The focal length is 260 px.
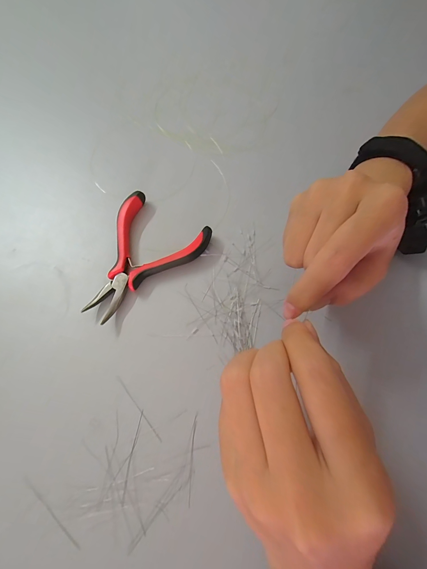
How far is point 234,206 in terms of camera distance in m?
0.25

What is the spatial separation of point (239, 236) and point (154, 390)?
0.15 m

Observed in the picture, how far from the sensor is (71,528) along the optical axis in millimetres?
160

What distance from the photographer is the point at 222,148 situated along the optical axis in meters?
0.28

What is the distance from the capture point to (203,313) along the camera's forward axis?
21.2cm

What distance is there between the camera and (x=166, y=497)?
0.17 metres

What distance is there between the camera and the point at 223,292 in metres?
0.22

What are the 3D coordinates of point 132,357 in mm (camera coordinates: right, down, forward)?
(-63, 57, 199)

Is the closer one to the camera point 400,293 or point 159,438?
point 159,438

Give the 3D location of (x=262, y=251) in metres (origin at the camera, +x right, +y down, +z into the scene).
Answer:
(0.045, -0.031, 0.235)

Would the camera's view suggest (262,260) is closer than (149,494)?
No

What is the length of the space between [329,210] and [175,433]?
0.18 metres

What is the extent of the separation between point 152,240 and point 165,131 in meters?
0.14

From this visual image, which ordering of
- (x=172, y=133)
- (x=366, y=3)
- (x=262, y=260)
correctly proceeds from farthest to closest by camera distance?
(x=366, y=3)
(x=172, y=133)
(x=262, y=260)

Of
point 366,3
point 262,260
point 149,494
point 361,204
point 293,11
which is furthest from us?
point 293,11

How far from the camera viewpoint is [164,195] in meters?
0.26

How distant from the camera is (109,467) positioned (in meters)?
0.17

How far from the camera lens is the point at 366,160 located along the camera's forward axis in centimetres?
22.4

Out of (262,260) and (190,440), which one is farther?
(262,260)

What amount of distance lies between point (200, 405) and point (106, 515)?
85 mm

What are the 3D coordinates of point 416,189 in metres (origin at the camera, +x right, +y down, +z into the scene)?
(0.163, -0.077, 0.206)

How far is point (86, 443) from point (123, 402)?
3.4 centimetres

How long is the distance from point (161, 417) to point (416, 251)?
252 mm
